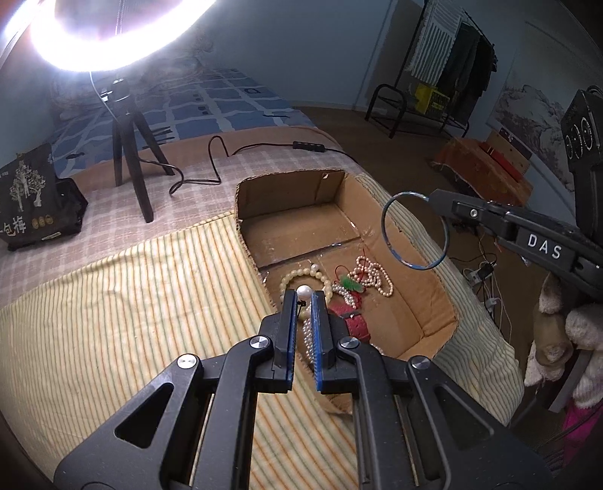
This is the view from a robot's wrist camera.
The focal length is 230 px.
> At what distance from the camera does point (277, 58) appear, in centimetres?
127.1 cm
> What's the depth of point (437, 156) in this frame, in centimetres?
138.5 cm
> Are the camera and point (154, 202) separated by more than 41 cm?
nope
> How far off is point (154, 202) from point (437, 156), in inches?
66.6 in
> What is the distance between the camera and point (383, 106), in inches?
78.2 in
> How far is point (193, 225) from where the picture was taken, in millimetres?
287 mm
